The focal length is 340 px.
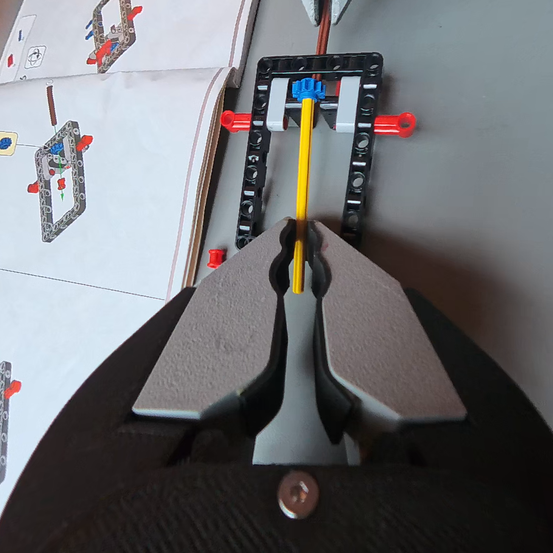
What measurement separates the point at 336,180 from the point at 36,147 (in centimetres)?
18.3

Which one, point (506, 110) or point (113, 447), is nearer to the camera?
point (113, 447)

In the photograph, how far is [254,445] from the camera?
0.143m

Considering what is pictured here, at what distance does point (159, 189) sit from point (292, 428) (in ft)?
0.430

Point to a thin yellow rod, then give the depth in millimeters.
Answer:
(304, 157), 140 millimeters

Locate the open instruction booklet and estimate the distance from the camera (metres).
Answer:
(71, 157), 0.206 metres

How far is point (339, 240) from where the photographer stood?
0.114 m

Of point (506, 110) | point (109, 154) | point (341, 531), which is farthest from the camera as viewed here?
point (109, 154)

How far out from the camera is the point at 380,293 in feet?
0.303

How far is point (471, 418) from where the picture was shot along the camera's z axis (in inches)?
2.48

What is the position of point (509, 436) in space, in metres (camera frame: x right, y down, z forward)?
(0.042, 0.028, 0.060)

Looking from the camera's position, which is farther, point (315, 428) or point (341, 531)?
point (315, 428)

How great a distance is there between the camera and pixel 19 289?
0.204 m

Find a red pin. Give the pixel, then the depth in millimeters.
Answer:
(395, 124), 130 millimeters

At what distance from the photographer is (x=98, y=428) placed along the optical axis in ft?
0.219

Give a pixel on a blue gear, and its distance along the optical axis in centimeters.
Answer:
(308, 88), 13.5 centimeters

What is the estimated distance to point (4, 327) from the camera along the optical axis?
0.666 ft

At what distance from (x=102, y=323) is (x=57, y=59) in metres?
0.185

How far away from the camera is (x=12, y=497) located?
59 millimetres

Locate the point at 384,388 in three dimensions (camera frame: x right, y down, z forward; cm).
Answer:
(2.2, 2.2, 6.9)

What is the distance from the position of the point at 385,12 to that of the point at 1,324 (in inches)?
10.46

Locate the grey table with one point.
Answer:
(534, 201)
